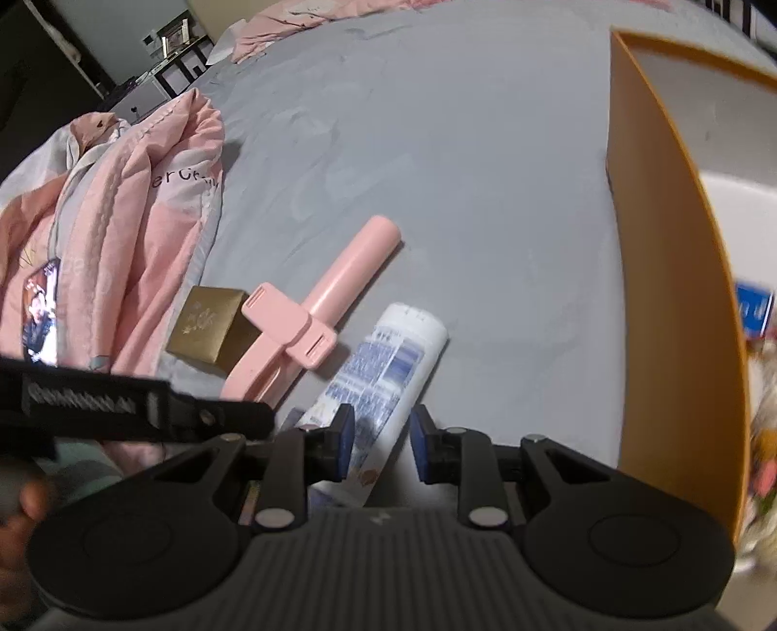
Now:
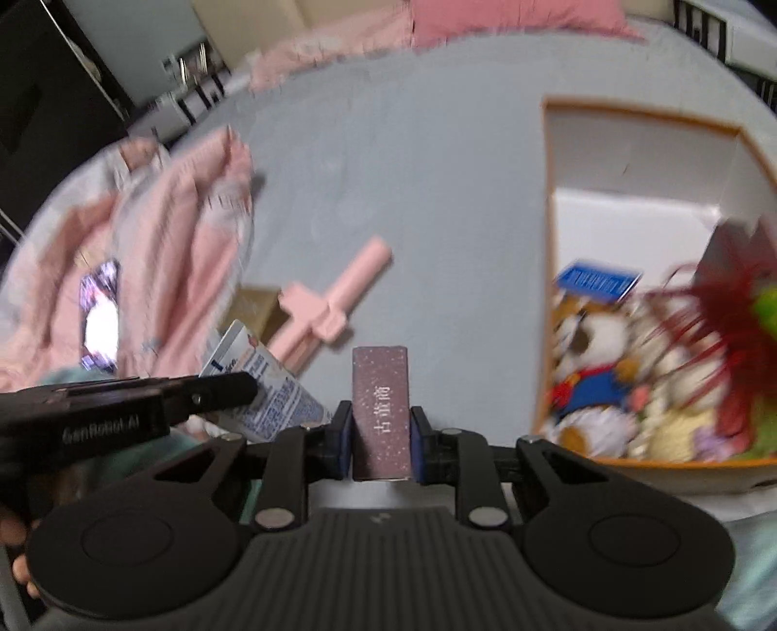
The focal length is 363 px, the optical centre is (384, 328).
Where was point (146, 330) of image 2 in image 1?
[89, 346]
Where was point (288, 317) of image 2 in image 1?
[258, 332]
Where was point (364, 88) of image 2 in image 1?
[358, 46]
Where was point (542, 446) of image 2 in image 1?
on the gripper
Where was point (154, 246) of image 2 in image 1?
[95, 237]
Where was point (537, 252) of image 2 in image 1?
[605, 240]
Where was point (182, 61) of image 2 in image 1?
[164, 37]
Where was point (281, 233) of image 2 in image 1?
[255, 212]
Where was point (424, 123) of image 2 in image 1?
[434, 77]
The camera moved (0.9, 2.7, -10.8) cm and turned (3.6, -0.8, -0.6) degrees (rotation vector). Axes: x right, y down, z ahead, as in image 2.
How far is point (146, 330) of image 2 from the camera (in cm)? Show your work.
Match in image 1: (89, 346)
Lens distortion: too large to triangulate
Estimated depth: about 36.7 cm
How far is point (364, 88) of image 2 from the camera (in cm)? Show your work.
Match in image 1: (358, 46)
Lens distortion: too large to triangulate
Estimated depth: about 68.9 cm
